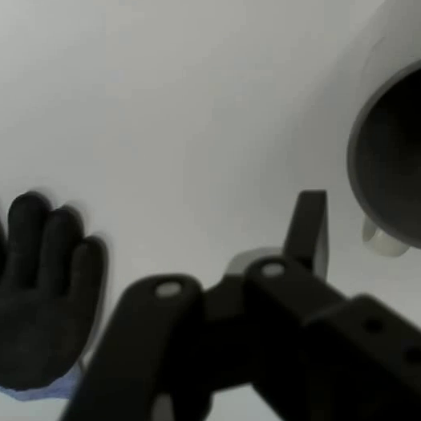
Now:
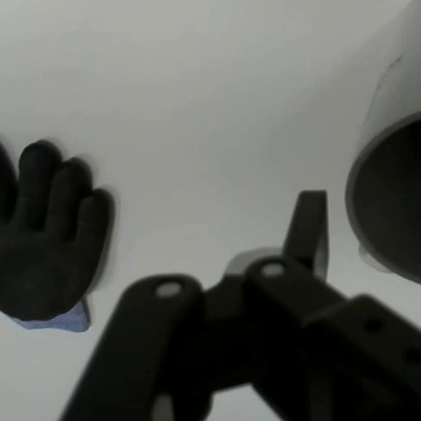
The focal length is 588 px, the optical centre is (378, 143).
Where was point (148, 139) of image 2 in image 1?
[139, 176]
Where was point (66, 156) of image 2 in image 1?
[55, 205]
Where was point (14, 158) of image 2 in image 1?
[3, 214]
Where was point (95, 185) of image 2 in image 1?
[86, 233]
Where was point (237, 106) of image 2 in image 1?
[225, 130]
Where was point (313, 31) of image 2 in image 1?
[293, 45]
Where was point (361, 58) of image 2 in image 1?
[341, 66]
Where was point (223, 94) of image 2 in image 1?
[210, 119]
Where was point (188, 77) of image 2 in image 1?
[175, 106]
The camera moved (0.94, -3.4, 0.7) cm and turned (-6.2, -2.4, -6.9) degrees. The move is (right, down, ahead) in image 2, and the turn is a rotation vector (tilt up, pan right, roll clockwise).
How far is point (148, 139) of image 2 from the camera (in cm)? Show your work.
Same point in image 1: (139, 176)
Lens distortion: small
With the camera's turn undone = (139, 176) rotated by (6.2, 2.4, 6.9) degrees = (168, 85)
Shift in y = 85 − 139 = -54 px
Pixels from centre = 85 − 143 = -58 px
Depth = (focal length × move down − pixels from centre × move ahead) / shift = (588 × (-3.4) − (-58) × 0.7) / (-54) = (-1999.2 − (-40.6)) / (-54) = -1958.6 / (-54) = 36.3 cm
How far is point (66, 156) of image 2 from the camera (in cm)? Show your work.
Same point in image 1: (55, 205)
Lens distortion: small
With the camera's turn undone = (55, 205) rotated by (6.2, 2.4, 6.9) degrees = (86, 104)
Shift in y = 104 − 156 = -52 px
Pixels from centre = 104 − 143 = -39 px
Depth = (focal length × move down − pixels from centre × move ahead) / shift = (588 × (-3.4) − (-39) × 0.7) / (-52) = (-1999.2 − (-27.3)) / (-52) = -1971.9 / (-52) = 37.9 cm
